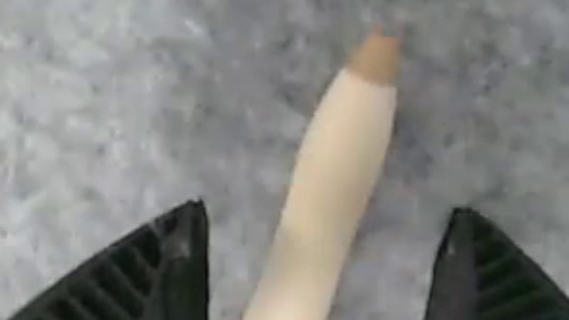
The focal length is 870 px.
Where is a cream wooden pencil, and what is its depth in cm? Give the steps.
Location: (335, 132)
Endpoints: (258, 288), (328, 312)
Size in pixels = √((328 - 258)² + (312 - 288)²) = 74 px
Real size ≈ 1.1 cm
Distance from the camera = focal length · real size / size in pixels = 870 · 1.1 / 74 = 12.9 cm
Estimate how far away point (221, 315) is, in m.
0.132
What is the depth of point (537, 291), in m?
0.106
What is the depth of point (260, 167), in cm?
12.7
